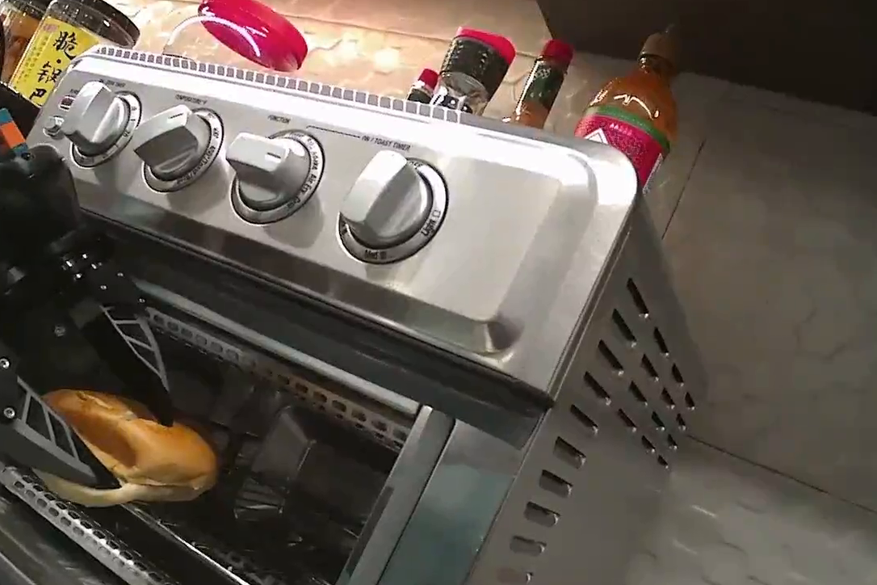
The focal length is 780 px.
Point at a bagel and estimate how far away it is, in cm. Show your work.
Position in the image: (136, 450)
Edge pixels: (130, 401), (130, 502)
Apparent size = 502 - 401 = 101 px
Physical size ~ 5.2 cm
Depth = focal length * physical size / apparent size = 780 * 5.2 / 101 = 40.2 cm
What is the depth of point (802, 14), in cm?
54.6
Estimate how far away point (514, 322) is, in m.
0.301
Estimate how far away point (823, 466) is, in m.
0.591
